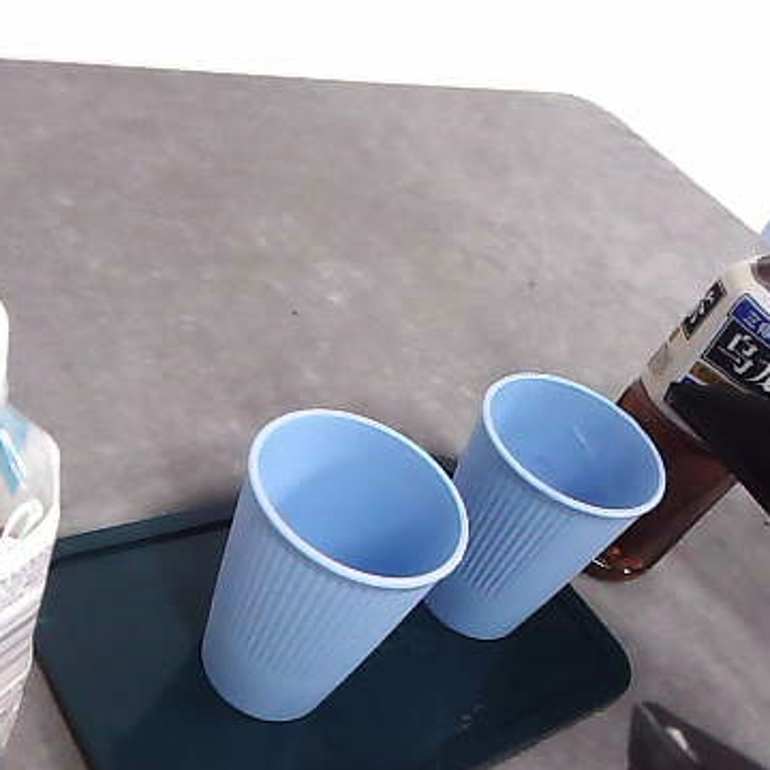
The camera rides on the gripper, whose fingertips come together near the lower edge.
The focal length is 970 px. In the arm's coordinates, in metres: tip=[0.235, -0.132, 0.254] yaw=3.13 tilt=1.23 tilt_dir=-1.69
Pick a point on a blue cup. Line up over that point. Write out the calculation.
Blue cup: pixel (349, 522)
Spot straight below the gripper: below the image
Gap right in the image ≈ 0.058 m
Gap up in the image ≈ 0.218 m
Image right, in the arm's axes = (cos(yaw), sin(yaw)) = (cos(3.13), sin(3.13)) = (-1.000, 0.012)
Image up, in the arm's axes = (-sin(yaw), cos(yaw)) = (-0.012, -1.000)
Move = gap right * image right + gap up * image up = 0.058 * (-1.000, 0.012) + 0.218 * (-0.012, -1.000) = (-0.061, -0.217) m
New position = tip + move = (0.235, -0.132) + (-0.061, -0.217) = (0.174, -0.349) m
Distance to move = sqrt((-0.061)^2 + (-0.217)^2) = 0.225 m
Lined up to begin with (within 0.02 m)? 0.225 >= 0.02, so no
